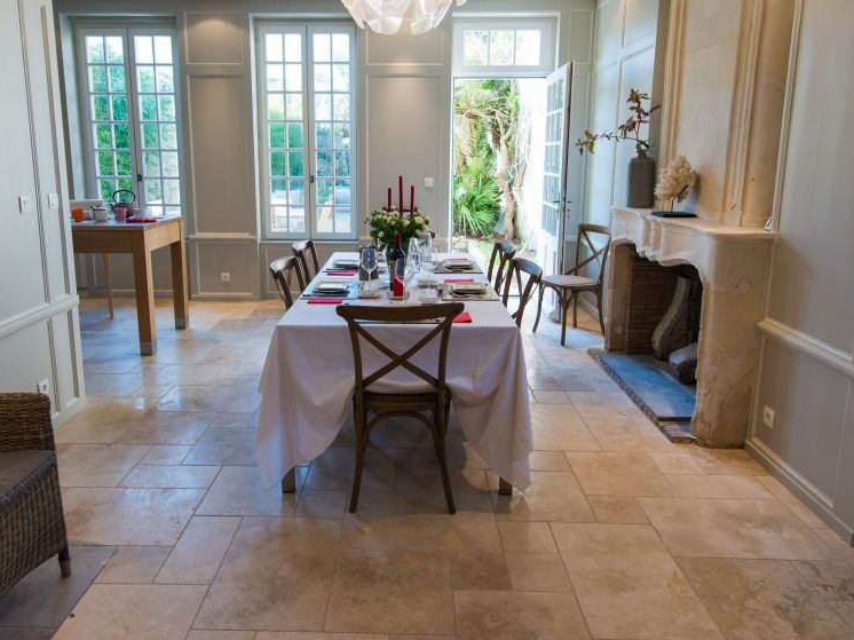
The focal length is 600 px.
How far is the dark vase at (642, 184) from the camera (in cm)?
410.9
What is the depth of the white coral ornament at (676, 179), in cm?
368.6
